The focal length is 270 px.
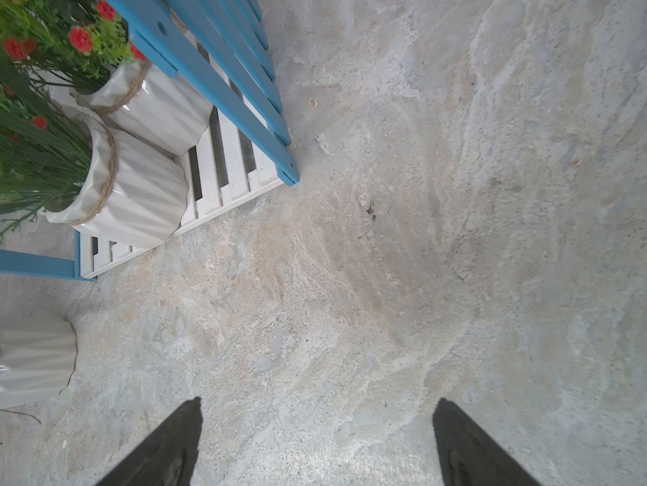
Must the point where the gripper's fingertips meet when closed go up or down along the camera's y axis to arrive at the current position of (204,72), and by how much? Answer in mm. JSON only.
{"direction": "up", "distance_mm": 140}

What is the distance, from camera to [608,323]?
0.155 m

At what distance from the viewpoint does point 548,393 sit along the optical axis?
0.520 ft

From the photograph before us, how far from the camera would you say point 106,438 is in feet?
0.910

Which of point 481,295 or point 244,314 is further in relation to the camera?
point 244,314

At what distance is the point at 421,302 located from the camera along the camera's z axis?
0.192 m

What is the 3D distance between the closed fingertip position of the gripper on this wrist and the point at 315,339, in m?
0.124

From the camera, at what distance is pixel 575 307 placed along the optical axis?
0.162m

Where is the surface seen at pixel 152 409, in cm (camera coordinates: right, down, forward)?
(-17.1, 15.5, 26.3)

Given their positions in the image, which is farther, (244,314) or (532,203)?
(244,314)

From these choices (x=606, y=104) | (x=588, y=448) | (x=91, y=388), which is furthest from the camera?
(x=91, y=388)

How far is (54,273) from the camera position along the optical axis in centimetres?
29.5

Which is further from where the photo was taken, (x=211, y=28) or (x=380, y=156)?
(x=380, y=156)

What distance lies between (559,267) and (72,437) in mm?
491

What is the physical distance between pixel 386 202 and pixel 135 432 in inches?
12.62

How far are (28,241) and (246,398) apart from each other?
1.494 feet

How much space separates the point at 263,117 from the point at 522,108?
0.189 m

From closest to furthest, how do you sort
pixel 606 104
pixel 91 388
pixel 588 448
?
pixel 588 448
pixel 606 104
pixel 91 388

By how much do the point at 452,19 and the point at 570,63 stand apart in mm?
89

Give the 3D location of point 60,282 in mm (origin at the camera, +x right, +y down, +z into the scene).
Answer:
(-357, 50, 361)

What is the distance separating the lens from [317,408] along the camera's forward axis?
0.672ft

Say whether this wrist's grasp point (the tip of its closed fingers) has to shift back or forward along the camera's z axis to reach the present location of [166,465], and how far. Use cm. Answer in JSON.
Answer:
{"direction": "back", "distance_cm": 2.4}

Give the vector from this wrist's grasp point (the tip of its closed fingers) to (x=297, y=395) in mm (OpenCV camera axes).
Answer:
(-20, 59, 119)

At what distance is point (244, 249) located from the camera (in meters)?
0.258

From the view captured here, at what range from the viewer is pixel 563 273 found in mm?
167

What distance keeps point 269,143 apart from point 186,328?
0.610ft

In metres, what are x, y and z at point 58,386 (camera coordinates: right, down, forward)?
(-0.310, 0.156, 0.305)
